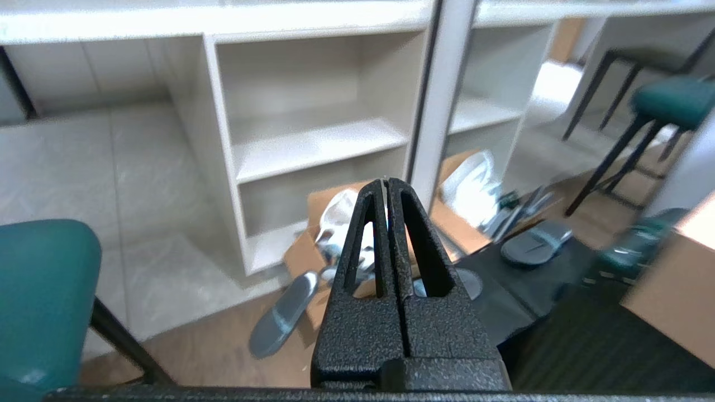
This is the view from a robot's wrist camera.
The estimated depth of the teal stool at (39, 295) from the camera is 438 mm.
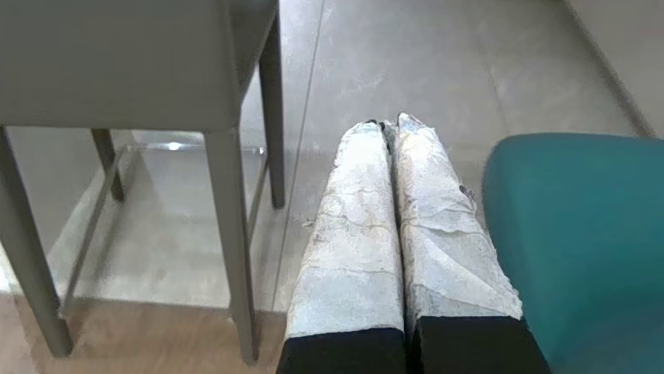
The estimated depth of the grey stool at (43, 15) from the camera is 579 mm.
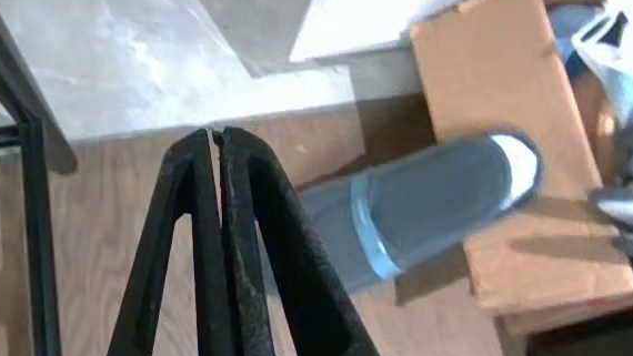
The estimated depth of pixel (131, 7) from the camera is 862 mm.
